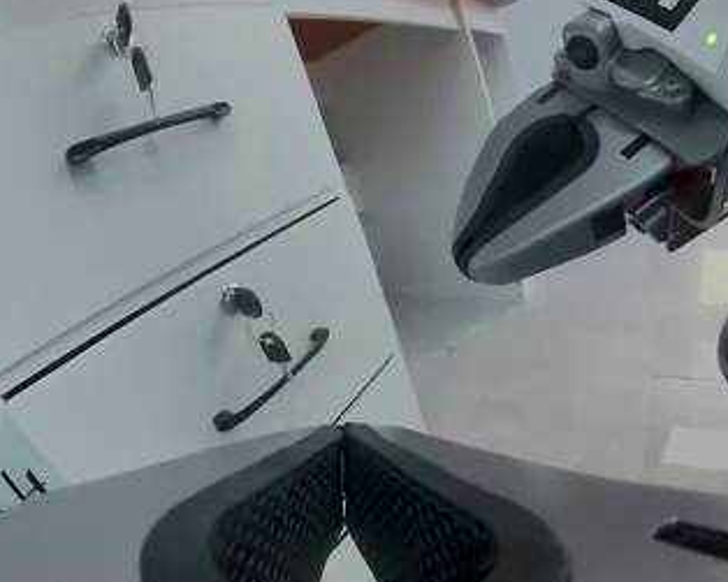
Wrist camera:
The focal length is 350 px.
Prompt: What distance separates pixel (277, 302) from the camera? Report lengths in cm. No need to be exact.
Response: ~28 centimeters.

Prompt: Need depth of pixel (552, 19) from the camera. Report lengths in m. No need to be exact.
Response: ~1.20 meters.

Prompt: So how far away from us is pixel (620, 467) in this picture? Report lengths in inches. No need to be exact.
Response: ~17 inches.

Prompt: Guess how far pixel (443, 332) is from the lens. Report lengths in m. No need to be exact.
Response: ~0.87 meters.

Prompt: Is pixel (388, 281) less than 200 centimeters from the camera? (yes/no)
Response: Yes.

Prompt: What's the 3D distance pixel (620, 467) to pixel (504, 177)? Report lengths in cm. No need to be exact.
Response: ~50 centimeters.

